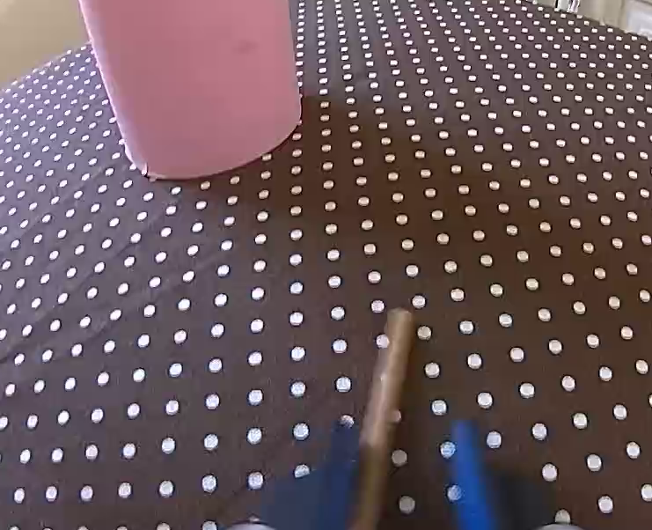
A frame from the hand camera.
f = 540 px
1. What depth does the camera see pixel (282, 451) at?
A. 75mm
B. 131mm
B
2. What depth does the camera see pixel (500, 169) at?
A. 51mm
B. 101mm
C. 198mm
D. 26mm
C
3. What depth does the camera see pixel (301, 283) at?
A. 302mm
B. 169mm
B
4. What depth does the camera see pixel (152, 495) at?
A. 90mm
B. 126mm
B
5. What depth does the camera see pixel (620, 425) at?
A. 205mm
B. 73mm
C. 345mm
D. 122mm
D
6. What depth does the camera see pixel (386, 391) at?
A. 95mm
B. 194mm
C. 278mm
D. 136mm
D
